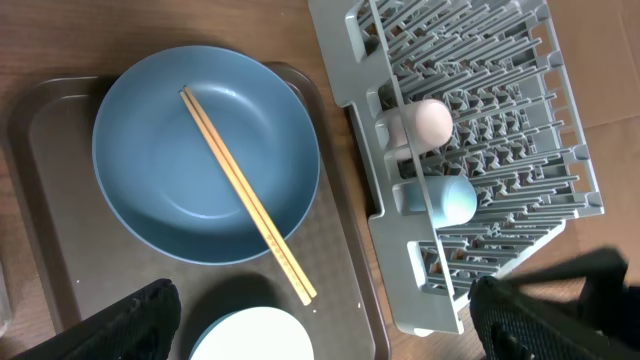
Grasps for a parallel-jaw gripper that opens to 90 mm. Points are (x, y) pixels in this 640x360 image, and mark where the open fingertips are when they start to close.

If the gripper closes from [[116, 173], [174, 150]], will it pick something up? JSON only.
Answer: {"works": false, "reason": "too_narrow"}

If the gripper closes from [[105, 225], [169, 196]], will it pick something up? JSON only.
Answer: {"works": true}

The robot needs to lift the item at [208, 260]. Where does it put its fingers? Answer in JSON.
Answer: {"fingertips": [[193, 161], [248, 174]]}

